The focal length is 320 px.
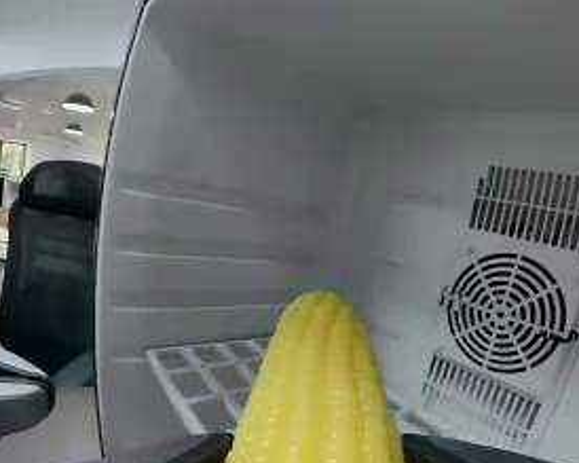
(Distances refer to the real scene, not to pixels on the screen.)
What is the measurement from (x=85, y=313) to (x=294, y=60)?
1050 millimetres

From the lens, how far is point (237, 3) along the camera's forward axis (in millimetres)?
162

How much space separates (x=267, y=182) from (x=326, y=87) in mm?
88

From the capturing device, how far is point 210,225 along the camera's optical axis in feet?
0.793

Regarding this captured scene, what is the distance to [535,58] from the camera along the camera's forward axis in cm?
12.9

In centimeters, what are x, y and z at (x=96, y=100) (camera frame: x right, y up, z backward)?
(-267.0, 184.7, -403.7)

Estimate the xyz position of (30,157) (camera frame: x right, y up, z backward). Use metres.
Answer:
(-3.833, 1.175, -4.111)

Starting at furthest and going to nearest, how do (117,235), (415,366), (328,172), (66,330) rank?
(66,330) → (328,172) → (415,366) → (117,235)

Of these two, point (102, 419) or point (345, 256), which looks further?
point (345, 256)

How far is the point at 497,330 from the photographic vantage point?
18.7cm

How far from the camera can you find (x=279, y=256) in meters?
0.284

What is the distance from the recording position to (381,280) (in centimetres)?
27.4

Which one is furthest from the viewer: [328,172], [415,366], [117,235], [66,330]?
[66,330]

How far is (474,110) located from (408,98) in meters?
0.050

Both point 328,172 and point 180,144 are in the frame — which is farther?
point 328,172

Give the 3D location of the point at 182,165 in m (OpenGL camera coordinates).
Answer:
(-0.075, 0.047, -0.223)

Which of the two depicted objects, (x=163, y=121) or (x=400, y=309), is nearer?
(x=163, y=121)

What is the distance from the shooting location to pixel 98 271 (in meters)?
0.201

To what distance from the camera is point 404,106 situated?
238 mm

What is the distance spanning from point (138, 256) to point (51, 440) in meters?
0.361

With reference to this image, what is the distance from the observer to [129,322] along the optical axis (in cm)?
21.6

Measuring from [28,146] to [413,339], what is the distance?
225.94 inches

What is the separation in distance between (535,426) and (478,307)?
94 millimetres
